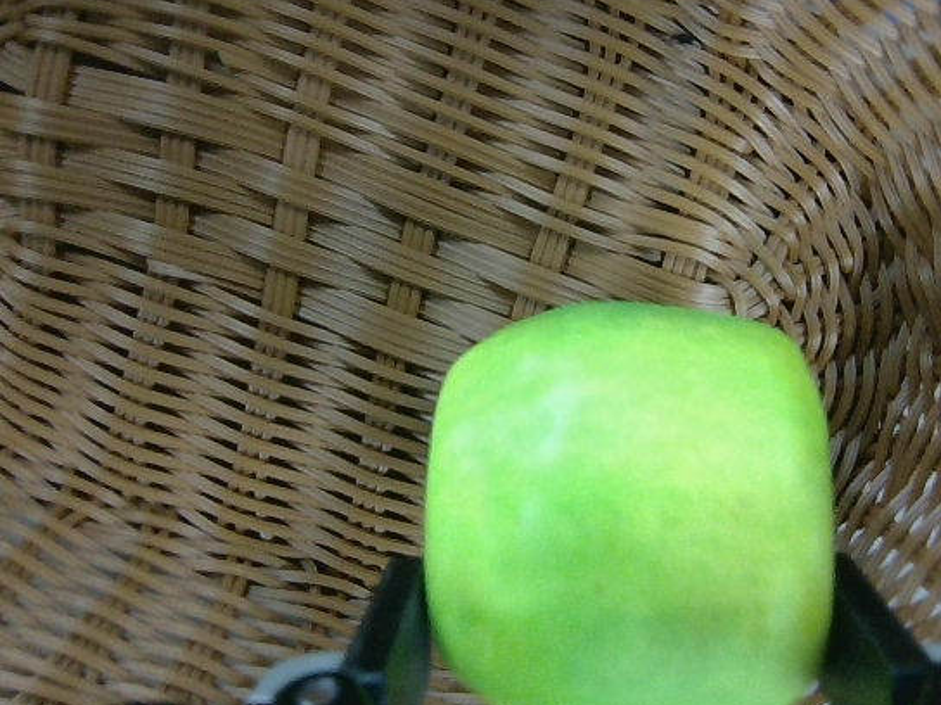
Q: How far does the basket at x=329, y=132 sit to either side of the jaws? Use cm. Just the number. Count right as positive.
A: -6.8
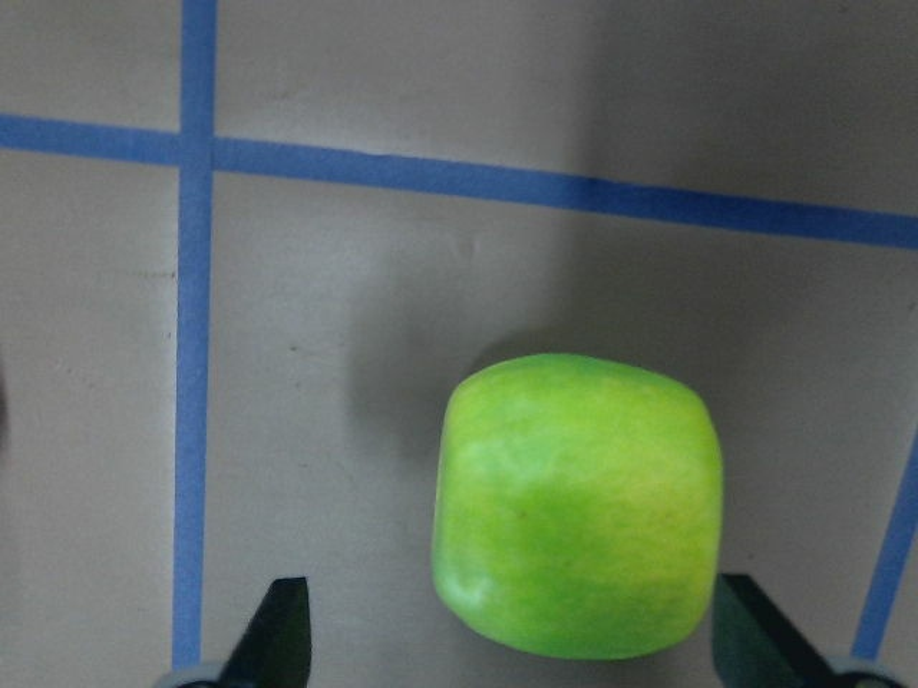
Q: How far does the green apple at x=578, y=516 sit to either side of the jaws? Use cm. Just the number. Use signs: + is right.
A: 1.3
